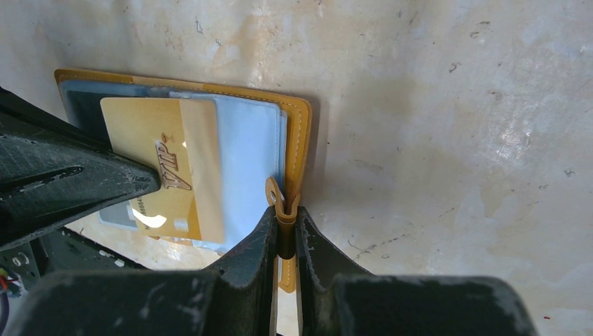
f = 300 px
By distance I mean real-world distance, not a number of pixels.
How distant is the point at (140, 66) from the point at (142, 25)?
2.0cm
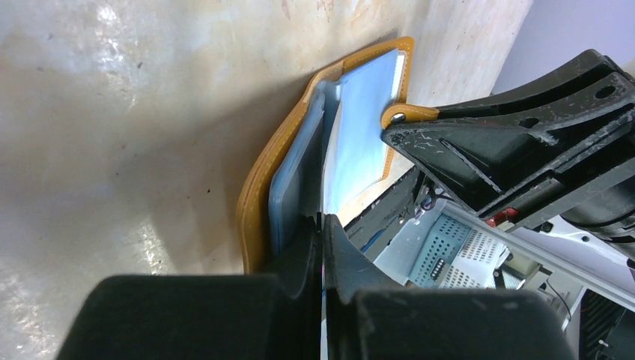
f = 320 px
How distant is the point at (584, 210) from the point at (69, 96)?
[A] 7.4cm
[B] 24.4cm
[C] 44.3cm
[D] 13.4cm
[B] 24.4cm
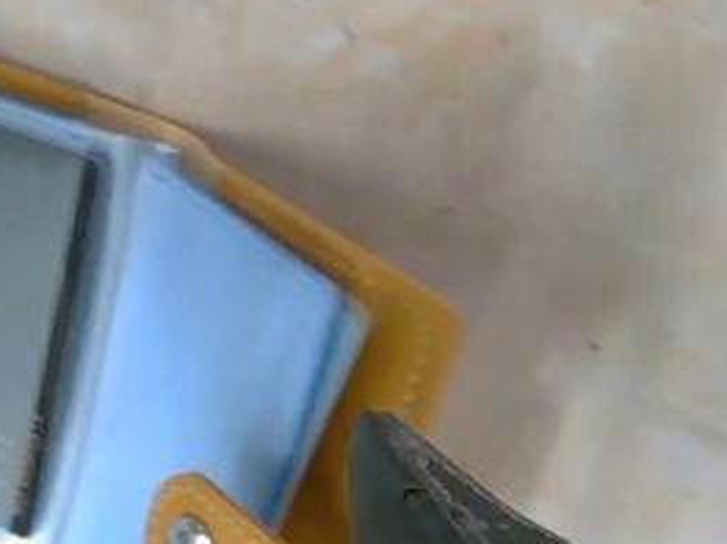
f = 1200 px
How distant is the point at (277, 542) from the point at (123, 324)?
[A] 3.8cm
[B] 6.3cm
[B] 6.3cm
